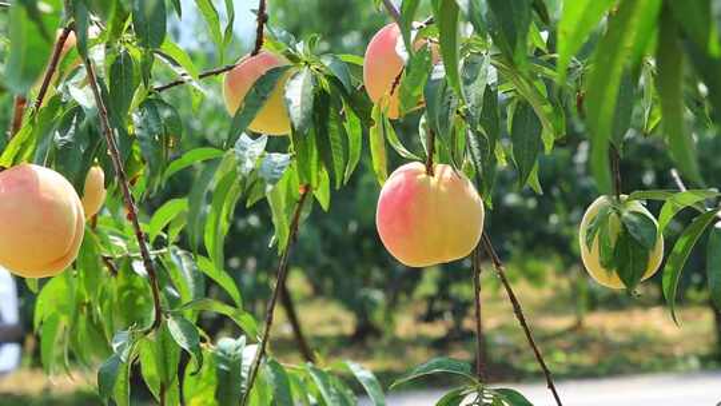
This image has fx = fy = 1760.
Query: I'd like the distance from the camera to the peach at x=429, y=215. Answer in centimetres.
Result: Approximately 133.7 centimetres.
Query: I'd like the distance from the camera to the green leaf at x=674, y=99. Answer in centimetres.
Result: Approximately 91.1 centimetres.
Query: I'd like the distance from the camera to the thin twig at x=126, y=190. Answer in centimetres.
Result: Approximately 130.1 centimetres.
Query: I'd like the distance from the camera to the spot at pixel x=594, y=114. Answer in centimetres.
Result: Approximately 92.7 centimetres.
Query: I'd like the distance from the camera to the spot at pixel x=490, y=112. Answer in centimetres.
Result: Approximately 128.2 centimetres.
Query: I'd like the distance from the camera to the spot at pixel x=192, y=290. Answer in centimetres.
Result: Approximately 172.9 centimetres.
